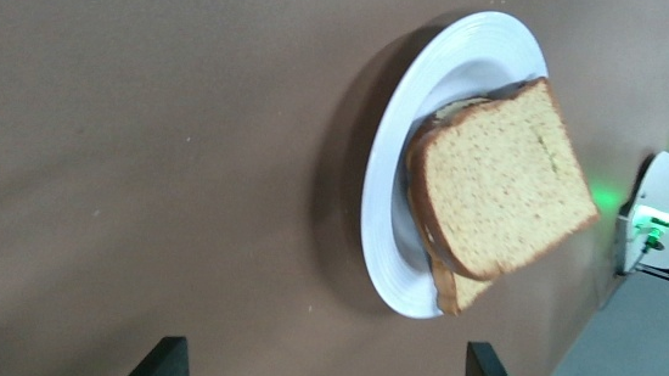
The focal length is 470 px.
Which way does the plate near (488,50) have to go in the picture to reach the bread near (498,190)? Up or down?
(1) up
(2) down
Answer: 2
Are the fingers to the right of the bread?
(1) No
(2) Yes
Answer: 1
Would the gripper be moving away from the plate near (488,50) if it shifted to the right?
(1) Yes
(2) No
Answer: 2
Would the fingertips go beyond being level with the bread if the gripper moved 36 cm the way it points?
(1) Yes
(2) No
Answer: 1
